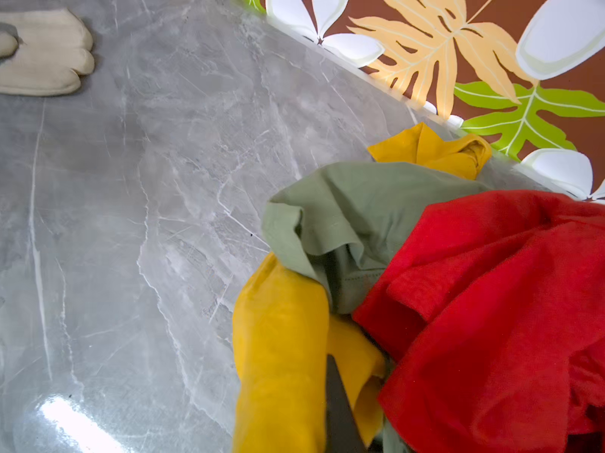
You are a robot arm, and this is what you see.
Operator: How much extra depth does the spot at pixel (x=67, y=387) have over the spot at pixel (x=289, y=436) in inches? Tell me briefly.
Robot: 7 in.
